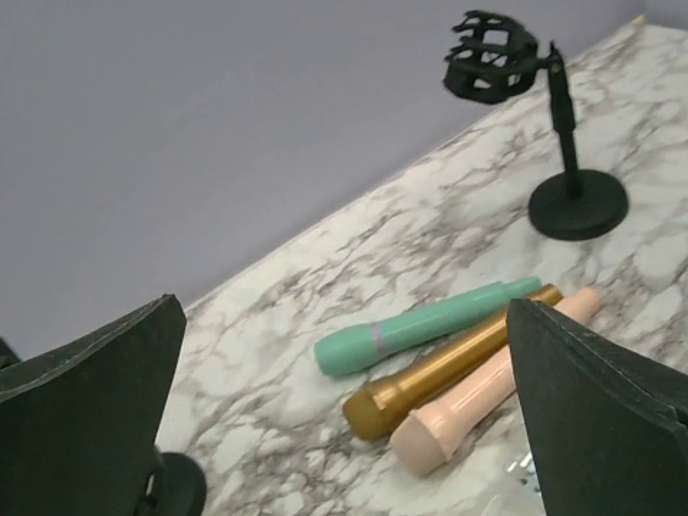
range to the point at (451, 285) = 0.618 m
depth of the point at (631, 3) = 0.881 m
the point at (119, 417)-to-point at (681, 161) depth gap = 0.507 m
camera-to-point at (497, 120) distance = 0.822 m
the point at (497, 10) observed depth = 0.779 m
